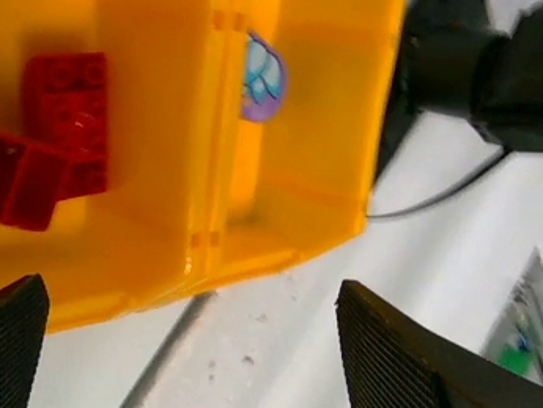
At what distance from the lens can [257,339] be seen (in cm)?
43.1

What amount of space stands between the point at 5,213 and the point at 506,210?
62.4 centimetres

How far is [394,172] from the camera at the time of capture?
52.3 cm

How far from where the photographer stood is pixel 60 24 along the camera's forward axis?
25.9 cm

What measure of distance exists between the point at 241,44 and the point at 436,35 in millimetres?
243

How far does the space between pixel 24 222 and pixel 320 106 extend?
7.12 inches

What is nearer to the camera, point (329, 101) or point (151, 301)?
point (151, 301)

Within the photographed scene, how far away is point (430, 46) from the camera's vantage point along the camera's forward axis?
43.6 centimetres

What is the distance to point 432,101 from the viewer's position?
44.6cm

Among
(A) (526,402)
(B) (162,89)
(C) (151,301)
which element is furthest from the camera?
(C) (151,301)

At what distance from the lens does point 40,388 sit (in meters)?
0.310

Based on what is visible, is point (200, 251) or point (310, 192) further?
point (310, 192)

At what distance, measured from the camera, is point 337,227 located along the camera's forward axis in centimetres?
34.9

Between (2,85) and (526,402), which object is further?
(2,85)

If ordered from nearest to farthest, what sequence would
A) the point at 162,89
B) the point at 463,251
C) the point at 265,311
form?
the point at 162,89, the point at 265,311, the point at 463,251

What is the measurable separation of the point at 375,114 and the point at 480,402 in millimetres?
260

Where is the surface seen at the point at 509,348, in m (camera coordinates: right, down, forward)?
(0.330, 0.202, 0.886)

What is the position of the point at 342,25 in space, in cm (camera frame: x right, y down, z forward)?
(3.6, -9.3, 32.7)

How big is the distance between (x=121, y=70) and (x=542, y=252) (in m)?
0.750

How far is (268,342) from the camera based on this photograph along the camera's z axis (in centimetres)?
44.4

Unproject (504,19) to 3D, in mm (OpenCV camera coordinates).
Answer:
(202, -161, 558)

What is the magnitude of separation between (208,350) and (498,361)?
591 mm

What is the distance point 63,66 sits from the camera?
248mm
